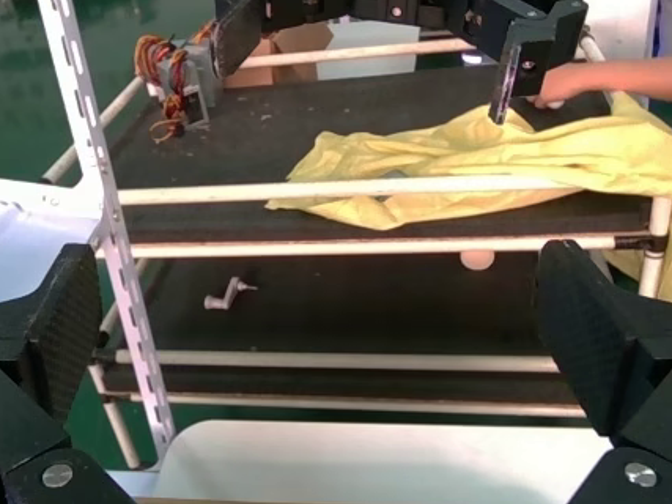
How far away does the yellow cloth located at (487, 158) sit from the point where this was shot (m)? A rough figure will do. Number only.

1.1

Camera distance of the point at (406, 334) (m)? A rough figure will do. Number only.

1.5

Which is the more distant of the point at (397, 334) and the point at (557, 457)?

point at (397, 334)

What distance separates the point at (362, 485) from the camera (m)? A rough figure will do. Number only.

0.7

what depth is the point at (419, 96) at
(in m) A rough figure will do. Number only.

1.6

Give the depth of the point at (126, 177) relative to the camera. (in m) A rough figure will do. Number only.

1.2

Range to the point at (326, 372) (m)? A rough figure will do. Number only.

1.4

